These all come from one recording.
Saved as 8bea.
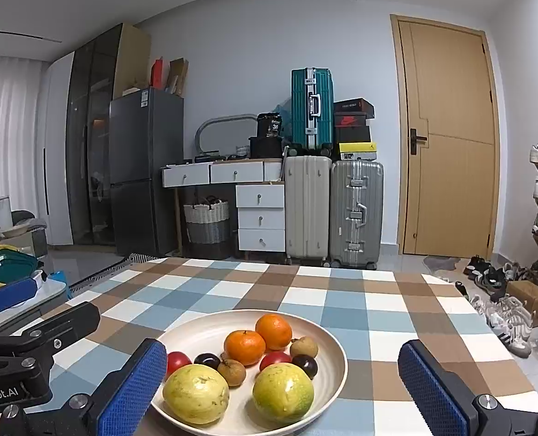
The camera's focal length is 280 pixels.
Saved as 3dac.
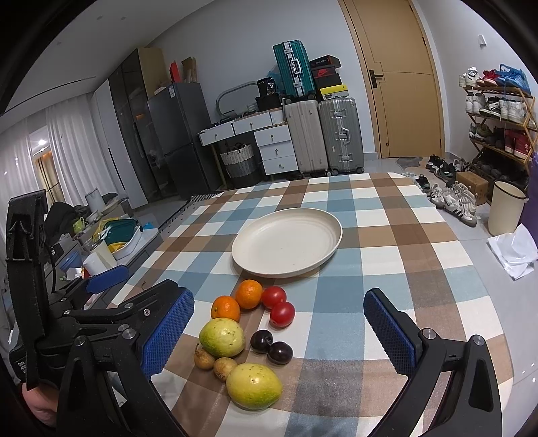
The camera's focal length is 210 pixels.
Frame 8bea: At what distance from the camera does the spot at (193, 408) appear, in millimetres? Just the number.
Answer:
164
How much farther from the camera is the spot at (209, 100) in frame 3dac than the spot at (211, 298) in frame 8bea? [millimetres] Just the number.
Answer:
1681
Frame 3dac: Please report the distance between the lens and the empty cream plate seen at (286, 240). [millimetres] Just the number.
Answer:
388
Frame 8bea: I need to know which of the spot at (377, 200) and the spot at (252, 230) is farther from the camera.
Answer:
spot at (252, 230)
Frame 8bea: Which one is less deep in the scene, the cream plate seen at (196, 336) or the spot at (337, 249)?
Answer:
cream plate seen at (196, 336)
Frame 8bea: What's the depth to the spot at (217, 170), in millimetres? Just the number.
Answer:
1994
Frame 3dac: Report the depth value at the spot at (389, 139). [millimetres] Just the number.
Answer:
1930
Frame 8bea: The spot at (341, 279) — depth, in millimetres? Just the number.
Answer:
507
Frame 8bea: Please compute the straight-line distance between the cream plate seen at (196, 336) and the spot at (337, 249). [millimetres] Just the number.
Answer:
1639
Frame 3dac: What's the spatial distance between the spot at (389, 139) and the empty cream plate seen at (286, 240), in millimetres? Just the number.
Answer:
2255
